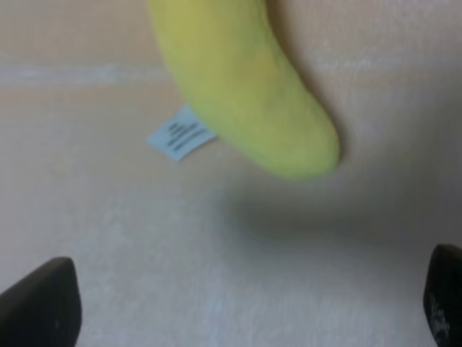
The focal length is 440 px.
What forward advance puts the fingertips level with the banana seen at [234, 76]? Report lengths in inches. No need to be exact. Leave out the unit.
3
